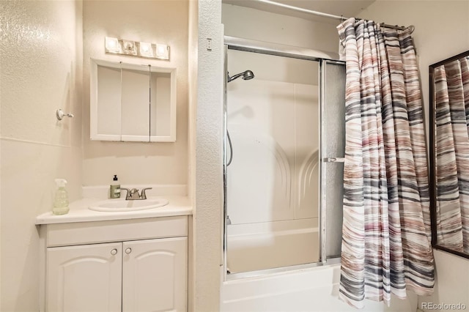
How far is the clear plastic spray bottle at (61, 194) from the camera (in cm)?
134.5
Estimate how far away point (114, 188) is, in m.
1.792
